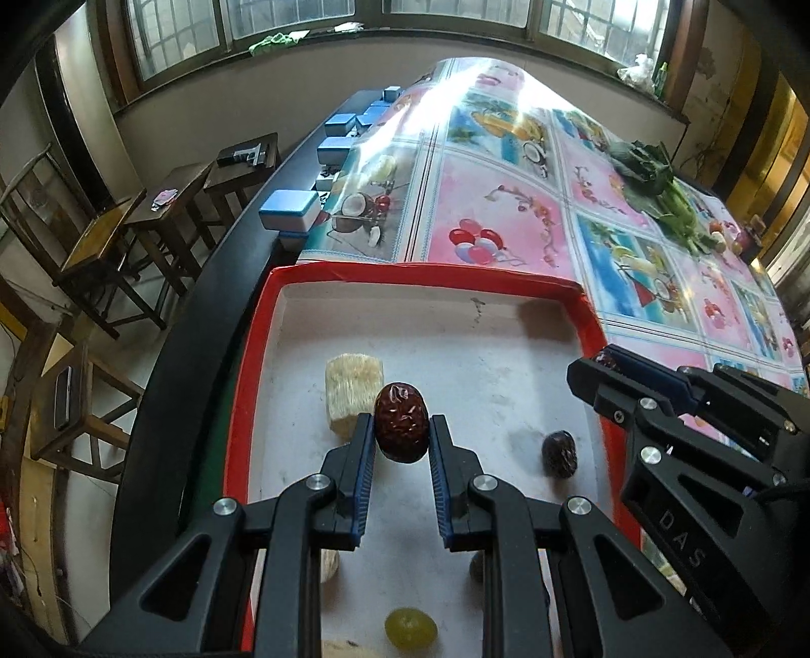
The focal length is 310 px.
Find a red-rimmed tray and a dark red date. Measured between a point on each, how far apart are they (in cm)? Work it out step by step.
Red-rimmed tray: pixel (431, 276), depth ~ 18.2 cm
Dark red date: pixel (401, 423), depth ~ 11.3 cm
Offset in the image plane ~ 7.1 cm
Depth offset = 18.2 - 11.3 = 6.9 cm
Distance = sqrt(offset in the image plane**2 + depth offset**2) = sqrt(7.1**2 + 6.9**2) = 9.9 cm
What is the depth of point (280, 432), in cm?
15.5
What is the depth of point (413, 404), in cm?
11.7
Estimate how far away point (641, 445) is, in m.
0.073
